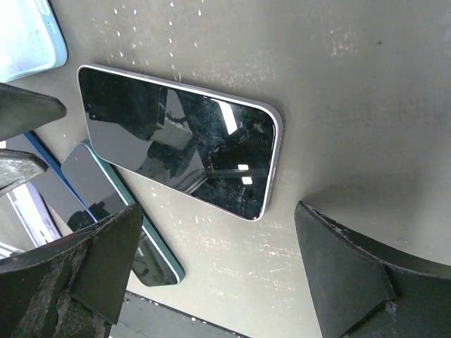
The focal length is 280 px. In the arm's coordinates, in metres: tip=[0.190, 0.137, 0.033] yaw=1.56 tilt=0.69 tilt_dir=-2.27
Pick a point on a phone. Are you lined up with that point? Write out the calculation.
Phone: pixel (207, 144)
Going straight down, the gripper lands at: (234, 195)
Error right in the image ≈ -0.017 m
Error up in the image ≈ 0.029 m
Image right, in the arm's axes = (cos(yaw), sin(yaw)) = (cos(1.56), sin(1.56)) = (0.011, 1.000)
Image up, in the arm's axes = (-sin(yaw), cos(yaw)) = (-1.000, 0.011)
Move = error right · image right + error up · image up = -0.017 · (0.011, 1.000) + 0.029 · (-1.000, 0.011) = (-0.029, -0.017) m
Goal = tip + move = (0.190, 0.137) + (-0.029, -0.017) = (0.161, 0.120) m
Distance to move = √((-0.029)² + (-0.017)²) = 0.034 m
Lined up (within 0.02 m)? 0.034 ≥ 0.02, so no
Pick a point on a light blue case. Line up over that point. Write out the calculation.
Light blue case: pixel (33, 48)
Going straight down, the gripper lands at: (234, 195)
Error right in the image ≈ -0.185 m
Error up in the image ≈ 0.074 m
Image right, in the arm's axes = (cos(yaw), sin(yaw)) = (cos(1.56), sin(1.56)) = (0.011, 1.000)
Image up, in the arm's axes = (-sin(yaw), cos(yaw)) = (-1.000, 0.011)
Move = error right · image right + error up · image up = -0.185 · (0.011, 1.000) + 0.074 · (-1.000, 0.011) = (-0.076, -0.184) m
Goal = tip + move = (0.190, 0.137) + (-0.076, -0.184) = (0.114, -0.047) m
Distance to move = √((-0.076)² + (-0.184)²) = 0.199 m
Lined up before moving (within 0.02 m)? 0.199 ≥ 0.02, so no
